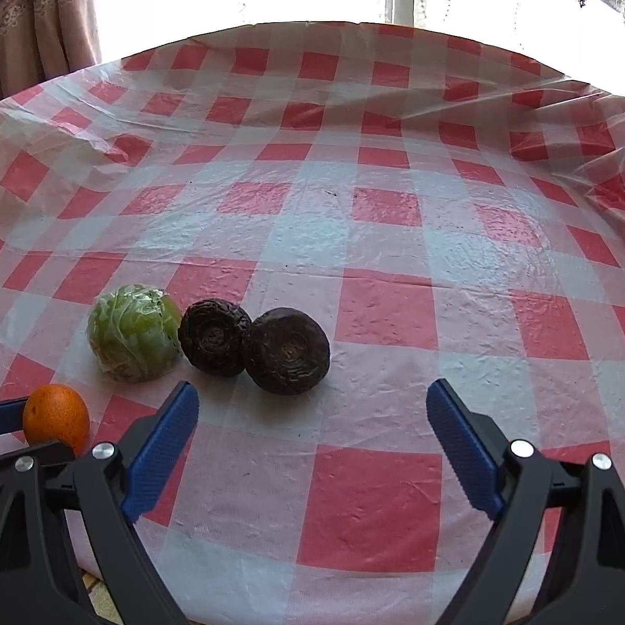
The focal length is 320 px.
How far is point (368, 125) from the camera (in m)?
0.40
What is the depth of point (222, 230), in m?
0.24
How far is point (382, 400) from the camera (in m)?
0.14
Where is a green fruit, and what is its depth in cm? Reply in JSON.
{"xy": [133, 325], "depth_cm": 14.0}
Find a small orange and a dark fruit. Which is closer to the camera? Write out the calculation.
Small orange: at (55, 413), depth: about 10.5 cm
Dark fruit: at (284, 348), depth: about 13.6 cm
Comparison: 10.5 < 13.6
Closer to the camera: small orange
